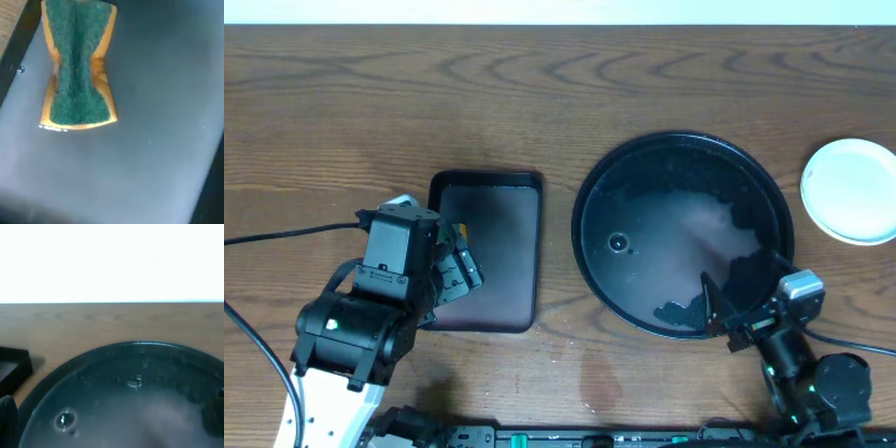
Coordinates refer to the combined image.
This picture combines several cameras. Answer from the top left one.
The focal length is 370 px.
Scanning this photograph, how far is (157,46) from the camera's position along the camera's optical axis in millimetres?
291

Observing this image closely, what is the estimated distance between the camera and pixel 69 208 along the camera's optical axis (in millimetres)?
275

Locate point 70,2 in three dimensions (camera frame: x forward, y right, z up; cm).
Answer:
(24.9, -2.8, 7.5)

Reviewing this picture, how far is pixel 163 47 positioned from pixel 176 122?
0.060 meters

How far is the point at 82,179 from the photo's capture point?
0.909 feet

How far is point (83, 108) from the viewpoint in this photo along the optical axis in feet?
0.821

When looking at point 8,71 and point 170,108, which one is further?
point 170,108

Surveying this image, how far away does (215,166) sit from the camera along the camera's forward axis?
0.292 meters

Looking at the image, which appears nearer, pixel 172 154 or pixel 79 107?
pixel 79 107

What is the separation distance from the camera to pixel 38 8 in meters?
0.256

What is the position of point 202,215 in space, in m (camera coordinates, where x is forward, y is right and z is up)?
(0.285, 0.071, -0.081)

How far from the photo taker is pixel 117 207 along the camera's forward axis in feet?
0.925

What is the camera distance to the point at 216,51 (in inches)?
11.81

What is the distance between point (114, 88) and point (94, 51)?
0.139ft

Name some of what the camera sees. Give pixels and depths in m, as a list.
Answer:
- sponge [79,64]: 0.247 m
- small tray [207,128]: 0.297 m

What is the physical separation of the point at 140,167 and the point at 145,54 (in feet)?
0.291

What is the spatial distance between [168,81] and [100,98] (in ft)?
0.221

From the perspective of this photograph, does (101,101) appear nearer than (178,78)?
Yes
